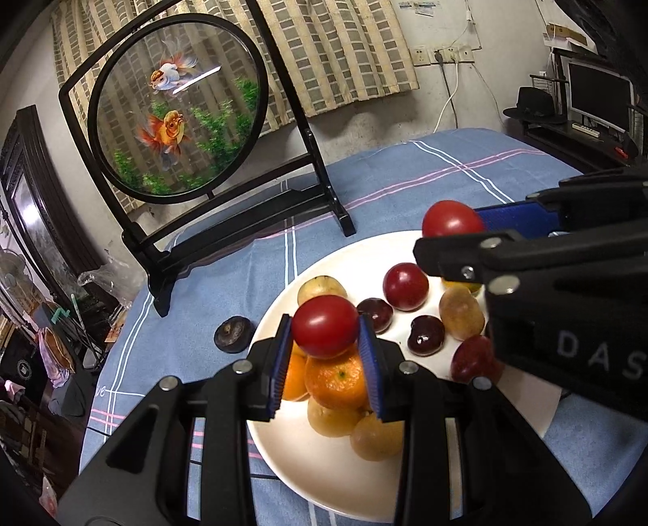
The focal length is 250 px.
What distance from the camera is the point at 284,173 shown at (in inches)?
13.68

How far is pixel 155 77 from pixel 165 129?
0.282 feet

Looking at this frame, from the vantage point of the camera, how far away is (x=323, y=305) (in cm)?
10.9

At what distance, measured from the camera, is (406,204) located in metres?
0.336

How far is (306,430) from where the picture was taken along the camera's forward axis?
0.506ft

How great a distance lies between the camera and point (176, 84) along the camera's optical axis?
0.774 feet

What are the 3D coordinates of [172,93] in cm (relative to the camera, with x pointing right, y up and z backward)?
(-21.0, 22.6, -24.2)

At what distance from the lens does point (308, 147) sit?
33.4 cm

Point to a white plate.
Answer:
[280, 319]

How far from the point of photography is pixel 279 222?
432 mm

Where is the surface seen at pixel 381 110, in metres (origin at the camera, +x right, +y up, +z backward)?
(0.232, 0.589, -0.859)

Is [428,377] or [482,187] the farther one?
[482,187]

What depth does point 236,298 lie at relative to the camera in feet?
1.009

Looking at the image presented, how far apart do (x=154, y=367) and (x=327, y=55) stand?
3.265ft

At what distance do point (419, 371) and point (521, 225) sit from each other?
2.97 inches

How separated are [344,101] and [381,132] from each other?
0.708 ft

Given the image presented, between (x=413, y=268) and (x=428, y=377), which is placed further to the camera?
(x=413, y=268)
